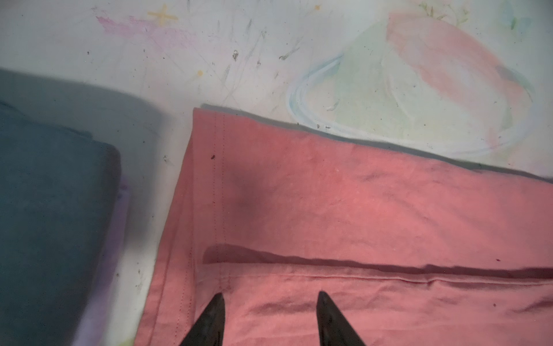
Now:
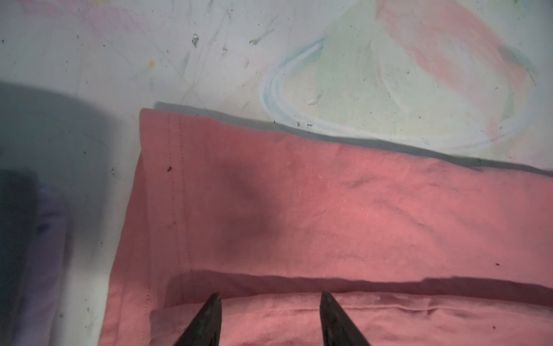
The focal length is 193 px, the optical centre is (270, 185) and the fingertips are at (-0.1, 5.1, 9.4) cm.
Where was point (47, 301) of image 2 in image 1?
[114, 257]
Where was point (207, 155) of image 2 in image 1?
[243, 147]
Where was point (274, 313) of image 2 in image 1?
[293, 278]
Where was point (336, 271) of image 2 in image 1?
[348, 254]
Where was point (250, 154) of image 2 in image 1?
[278, 148]
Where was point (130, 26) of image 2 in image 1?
[184, 43]
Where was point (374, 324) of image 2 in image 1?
[381, 294]
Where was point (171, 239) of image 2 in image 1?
[210, 216]
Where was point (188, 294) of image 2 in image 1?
[222, 261]
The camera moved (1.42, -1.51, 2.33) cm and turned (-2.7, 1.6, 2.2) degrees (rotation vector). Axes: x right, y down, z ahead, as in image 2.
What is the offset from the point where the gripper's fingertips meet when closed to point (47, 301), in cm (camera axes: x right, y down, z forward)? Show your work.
In image 1: (114, 257)
Lens distortion: small
Corrected for the turn = (114, 257) rotated by (2.7, -1.6, -2.2) degrees = (110, 254)
Parallax in x = 110 - 47 = 63 px
Pixels from centre = 110 - 270 = -160 px
Depth = (focal length * move right - pixels from centre * move ahead) / parallax = (193 * 1.42 - (-160) * 2.33) / 63 = (274.06 - (-372.8)) / 63 = 646.86 / 63 = 10.3 cm
Right of the camera ≈ -12.0 cm
Down from the camera ≈ 5.7 cm
From the fingertips = (right, down, depth) - fingertips = (-12.0, 5.7, 10.3) - (-0.1, 5.1, 9.4) = (-11.9, 0.6, 0.9) cm
Is that point where the fingertips would close? no
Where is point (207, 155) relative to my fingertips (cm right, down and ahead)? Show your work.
In image 1: (243, 147)
Lens distortion: small
Corrected for the turn = (243, 147) rotated by (2.7, -1.6, -2.2) degrees = (236, 138)
Parallax in x = 236 - 207 = 29 px
Pixels from centre = 236 - 270 = -34 px
Depth = (focal length * move right - pixels from centre * move ahead) / parallax = (193 * 1.42 - (-34) * 2.33) / 29 = (274.06 - (-79.22)) / 29 = 353.28 / 29 = 12.2 cm
Right of the camera = (x - centre x) * depth / focal length = (207 - 270) * 12.2 / 193 = -4.0 cm
Down from the camera = (y - centre y) * depth / focal length = (155 - 185) * 12.2 / 193 = -1.9 cm
From the fingertips = (right, down, depth) - fingertips = (-4.0, -1.9, 12.2) - (-0.1, 5.1, 9.4) = (-3.9, -7.0, 2.8) cm
Is that point where the fingertips would close? no
